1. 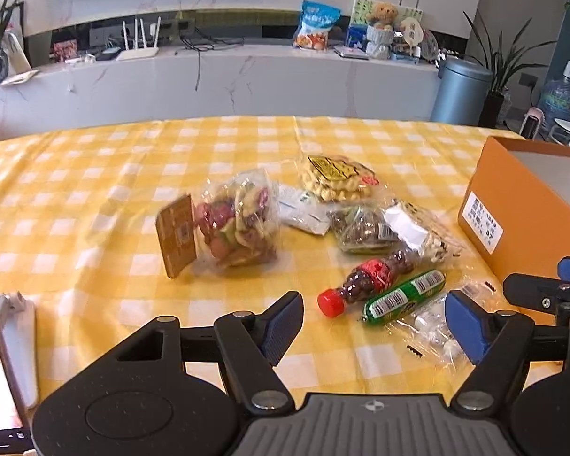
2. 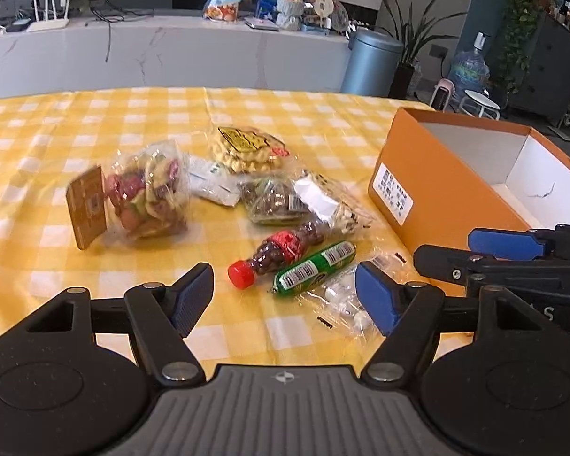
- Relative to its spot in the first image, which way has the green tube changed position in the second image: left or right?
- left
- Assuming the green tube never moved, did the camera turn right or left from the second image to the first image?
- left
